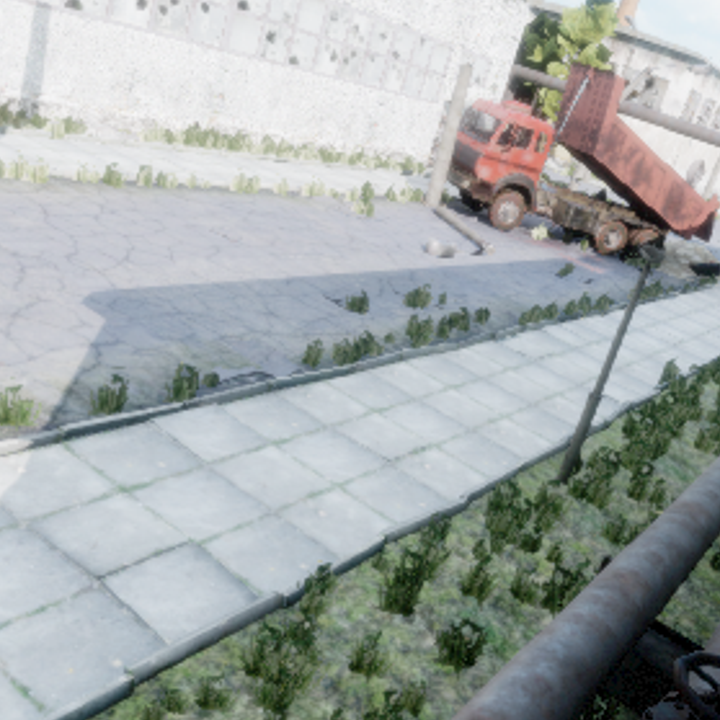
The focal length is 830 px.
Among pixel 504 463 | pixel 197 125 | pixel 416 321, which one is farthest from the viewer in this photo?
pixel 197 125

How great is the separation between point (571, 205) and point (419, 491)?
64.9ft

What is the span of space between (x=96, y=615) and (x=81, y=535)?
99 centimetres

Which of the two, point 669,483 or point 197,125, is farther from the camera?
point 197,125

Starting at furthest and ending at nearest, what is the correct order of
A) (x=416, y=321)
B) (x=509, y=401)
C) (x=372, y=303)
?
(x=372, y=303)
(x=416, y=321)
(x=509, y=401)

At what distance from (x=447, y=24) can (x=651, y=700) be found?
31.2 m

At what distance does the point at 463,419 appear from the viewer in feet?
39.2

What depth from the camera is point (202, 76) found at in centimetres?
2565

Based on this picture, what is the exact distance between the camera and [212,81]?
26010 millimetres

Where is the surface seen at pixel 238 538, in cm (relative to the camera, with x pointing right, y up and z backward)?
(-108, -167, -804)

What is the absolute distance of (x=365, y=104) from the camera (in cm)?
3170

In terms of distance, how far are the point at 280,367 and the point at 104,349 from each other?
7.38 feet

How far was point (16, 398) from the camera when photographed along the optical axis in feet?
30.9

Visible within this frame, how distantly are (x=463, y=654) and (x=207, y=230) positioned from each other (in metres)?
12.3

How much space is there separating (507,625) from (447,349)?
7.15 metres

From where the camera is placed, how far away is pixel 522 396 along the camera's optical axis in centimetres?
1347

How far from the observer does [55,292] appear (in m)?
12.3

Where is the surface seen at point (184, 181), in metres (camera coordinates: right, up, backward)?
(-3.99, 4.23, -20.42)

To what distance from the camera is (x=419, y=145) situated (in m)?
35.5

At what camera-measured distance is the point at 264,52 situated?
1501 inches

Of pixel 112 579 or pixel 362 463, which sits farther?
pixel 362 463

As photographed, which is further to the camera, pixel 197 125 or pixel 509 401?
pixel 197 125

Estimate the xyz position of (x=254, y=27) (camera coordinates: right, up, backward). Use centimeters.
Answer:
(-467, 1564, -3986)
